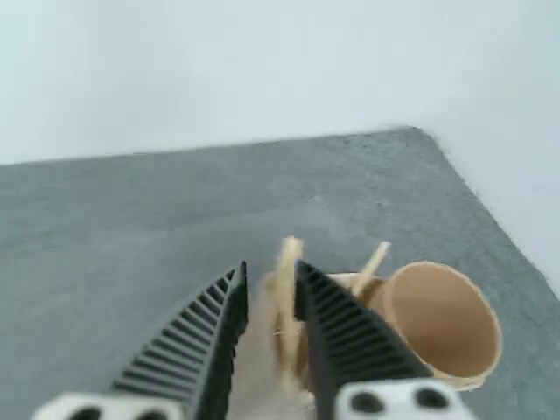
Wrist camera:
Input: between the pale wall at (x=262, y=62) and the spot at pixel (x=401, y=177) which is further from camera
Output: The spot at pixel (x=401, y=177).
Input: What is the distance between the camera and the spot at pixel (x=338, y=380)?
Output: About 8.2 centimetres.
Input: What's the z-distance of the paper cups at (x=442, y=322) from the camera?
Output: About 28.8 centimetres.
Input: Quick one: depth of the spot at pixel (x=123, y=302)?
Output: About 35.5 centimetres.
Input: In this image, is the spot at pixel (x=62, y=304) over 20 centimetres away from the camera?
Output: Yes.
